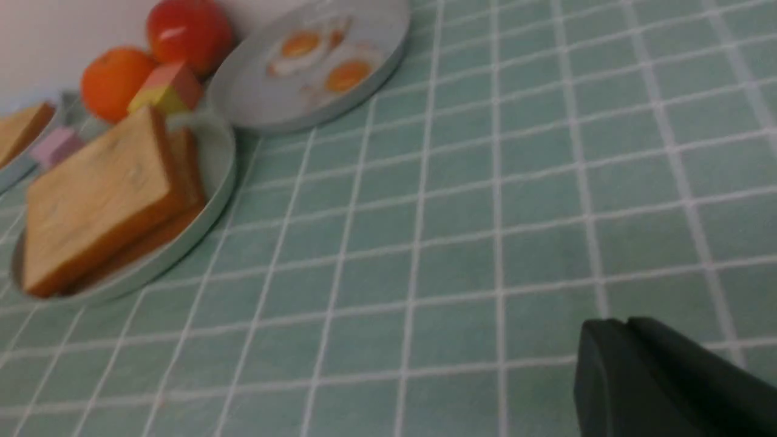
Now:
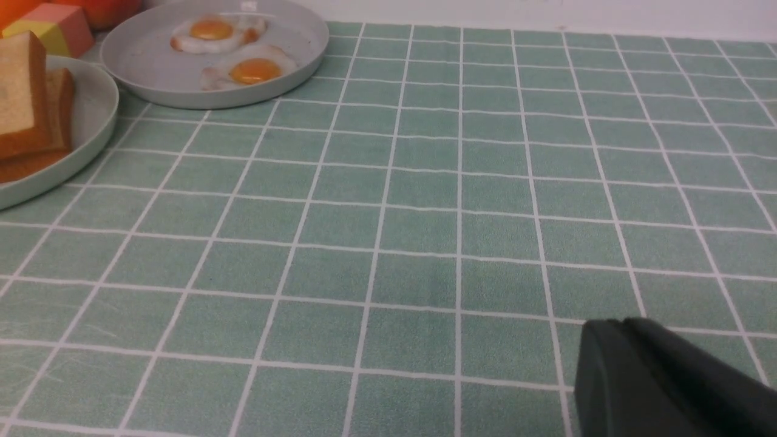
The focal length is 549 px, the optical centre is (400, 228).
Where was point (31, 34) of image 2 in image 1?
[150, 104]
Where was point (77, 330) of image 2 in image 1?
[244, 372]
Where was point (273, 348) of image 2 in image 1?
[417, 356]
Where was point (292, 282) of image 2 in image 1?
[421, 284]
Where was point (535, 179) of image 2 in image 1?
[664, 105]
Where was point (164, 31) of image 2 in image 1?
[259, 60]
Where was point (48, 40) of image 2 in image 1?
[166, 102]
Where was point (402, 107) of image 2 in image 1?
[497, 65]
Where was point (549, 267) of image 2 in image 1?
[698, 205]
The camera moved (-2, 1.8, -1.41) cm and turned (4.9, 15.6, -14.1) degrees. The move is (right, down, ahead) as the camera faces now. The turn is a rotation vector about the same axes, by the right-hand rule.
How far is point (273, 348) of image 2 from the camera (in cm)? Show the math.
Same point in image 1: (417, 356)
Lens distortion: small
Corrected for the turn = (417, 356) rotated by (-4.9, -15.6, 14.1) degrees = (224, 394)
Shift in x = 224 - 273 = -49 px
Pixels from centre = 224 - 400 = -176 px
Depth = (focal length × move right - pixels from centre × move ahead) / shift = (549 × (-2) - (-176) × (-1.41)) / (-49) = (-1098 - 248.16) / (-49) = -1346.16 / (-49) = 27.5 cm
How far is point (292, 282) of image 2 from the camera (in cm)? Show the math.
Same point in image 1: (421, 284)
Lens distortion: small
Corrected for the turn = (421, 284) rotated by (-4.9, -15.6, 14.1) degrees = (249, 319)
Shift in x = 249 - 292 = -43 px
Pixels from centre = 249 - 400 = -151 px
Depth = (focal length × move right - pixels from centre × move ahead) / shift = (549 × (-2) - (-151) × (-1.41)) / (-43) = (-1098 - 212.91) / (-43) = -1310.91 / (-43) = 30.5 cm
